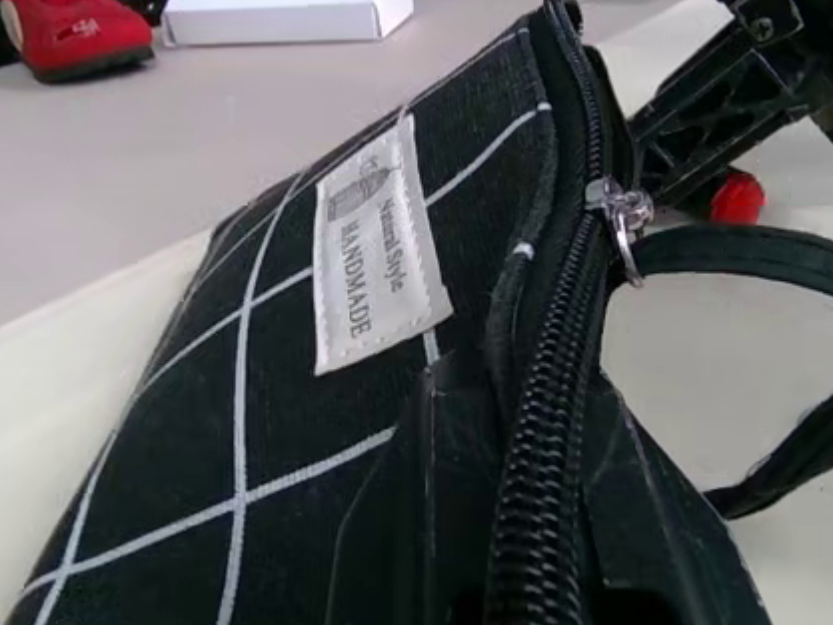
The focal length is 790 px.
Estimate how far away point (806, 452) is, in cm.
14.0
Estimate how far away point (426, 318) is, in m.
0.13
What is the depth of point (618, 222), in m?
0.10
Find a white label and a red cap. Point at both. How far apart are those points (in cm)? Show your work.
White label: pixel (380, 284), depth ≈ 14.4 cm
Red cap: pixel (740, 202), depth ≈ 24.5 cm
Offset in the image plane ≈ 11.0 cm
Depth offset = 24.5 - 14.4 = 10.1 cm
Distance = √(offset in the image plane² + depth offset²) = √(11.0² + 10.1²) = 14.9 cm
